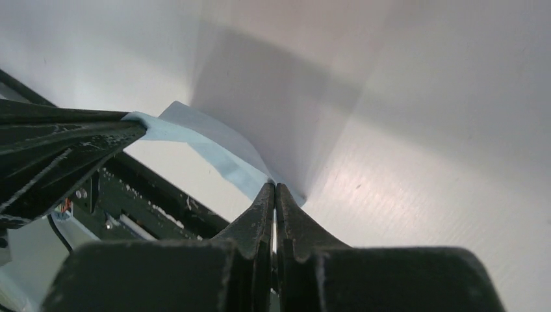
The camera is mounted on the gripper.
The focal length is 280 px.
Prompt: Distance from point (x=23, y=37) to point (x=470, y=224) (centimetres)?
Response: about 50.1 centimeters

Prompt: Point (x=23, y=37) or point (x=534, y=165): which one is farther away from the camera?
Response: point (x=23, y=37)

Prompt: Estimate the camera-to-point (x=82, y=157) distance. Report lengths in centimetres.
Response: about 15.9 centimeters

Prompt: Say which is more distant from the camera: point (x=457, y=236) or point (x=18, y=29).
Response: point (x=18, y=29)

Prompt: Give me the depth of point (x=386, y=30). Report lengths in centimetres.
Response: about 17.0 centimeters

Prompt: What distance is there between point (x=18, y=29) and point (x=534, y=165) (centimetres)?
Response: about 52.1 centimeters

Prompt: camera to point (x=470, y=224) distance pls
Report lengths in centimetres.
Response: about 18.0 centimeters

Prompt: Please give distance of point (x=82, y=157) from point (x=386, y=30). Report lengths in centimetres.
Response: about 19.5 centimeters

